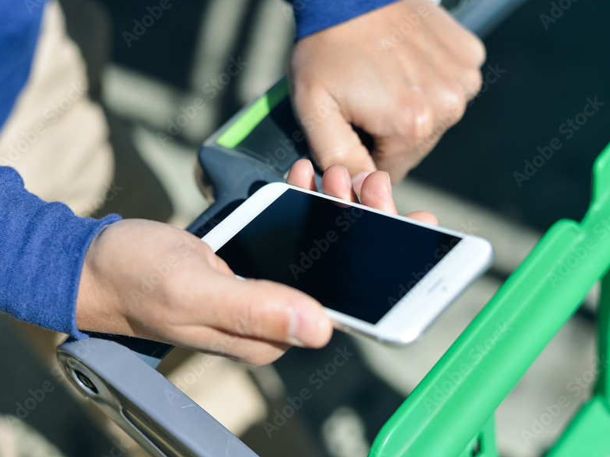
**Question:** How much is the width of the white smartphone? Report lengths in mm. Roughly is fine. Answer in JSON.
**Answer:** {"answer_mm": 60}

